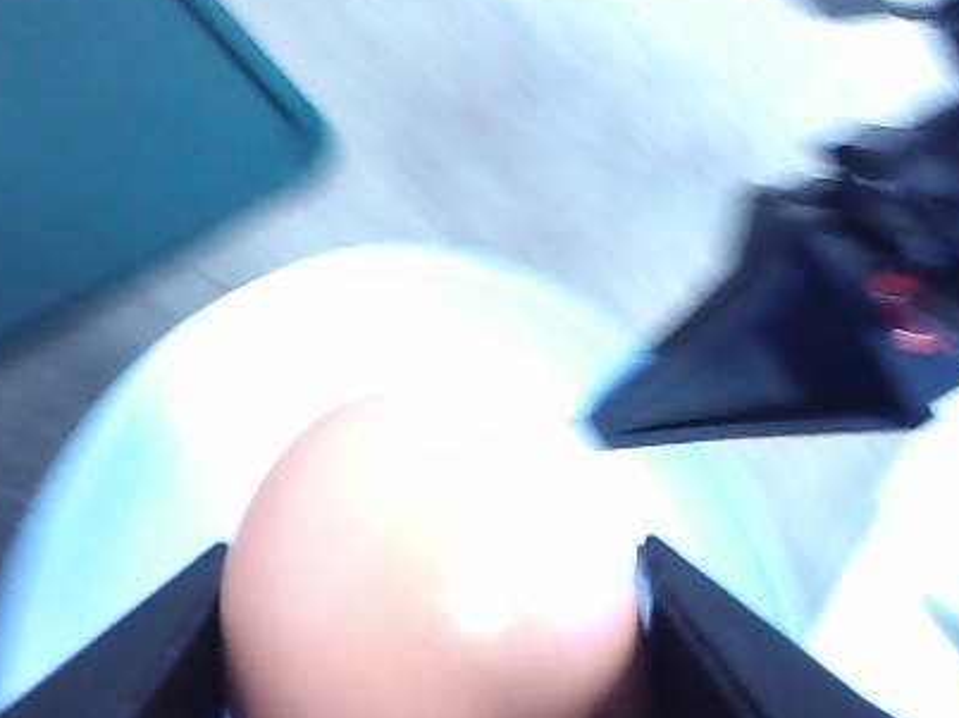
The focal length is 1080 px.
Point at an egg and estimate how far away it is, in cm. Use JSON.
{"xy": [430, 607], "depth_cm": 9.6}
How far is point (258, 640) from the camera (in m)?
0.10
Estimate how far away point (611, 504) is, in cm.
11.3
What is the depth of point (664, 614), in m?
0.11
